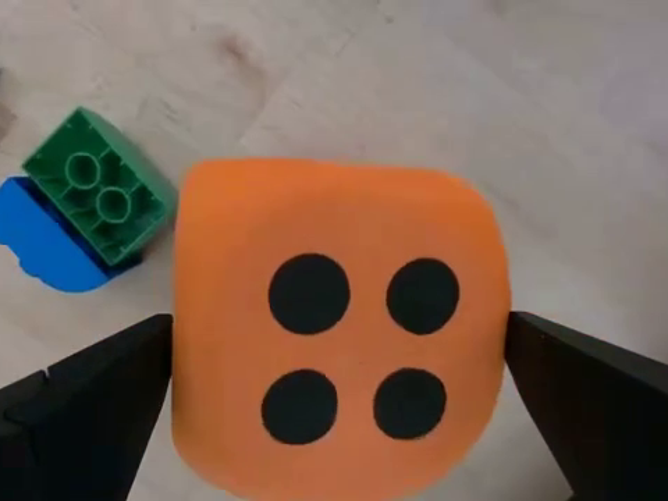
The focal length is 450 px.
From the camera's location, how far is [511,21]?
157 millimetres

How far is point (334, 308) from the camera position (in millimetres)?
85

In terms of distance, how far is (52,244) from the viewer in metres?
0.142

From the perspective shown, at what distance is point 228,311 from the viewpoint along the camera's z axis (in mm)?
80

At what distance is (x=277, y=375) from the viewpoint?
0.084 meters

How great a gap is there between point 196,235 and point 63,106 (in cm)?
12.6

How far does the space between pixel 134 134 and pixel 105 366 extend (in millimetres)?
118

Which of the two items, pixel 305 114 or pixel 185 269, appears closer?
pixel 185 269

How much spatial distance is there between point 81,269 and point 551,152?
0.552 ft

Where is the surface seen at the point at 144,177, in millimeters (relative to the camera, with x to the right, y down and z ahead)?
(-66, -25, 150)

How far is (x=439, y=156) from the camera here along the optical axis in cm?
16.6

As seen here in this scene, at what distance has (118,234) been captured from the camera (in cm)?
15.1

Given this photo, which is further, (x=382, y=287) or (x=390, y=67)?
(x=390, y=67)

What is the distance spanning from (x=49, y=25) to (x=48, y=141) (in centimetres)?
4.9

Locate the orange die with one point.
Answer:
(337,341)

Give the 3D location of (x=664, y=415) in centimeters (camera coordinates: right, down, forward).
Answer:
(4.8, 2.4, 6.9)

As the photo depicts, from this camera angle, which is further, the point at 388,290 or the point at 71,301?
the point at 71,301

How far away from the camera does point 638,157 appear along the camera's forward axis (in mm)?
166
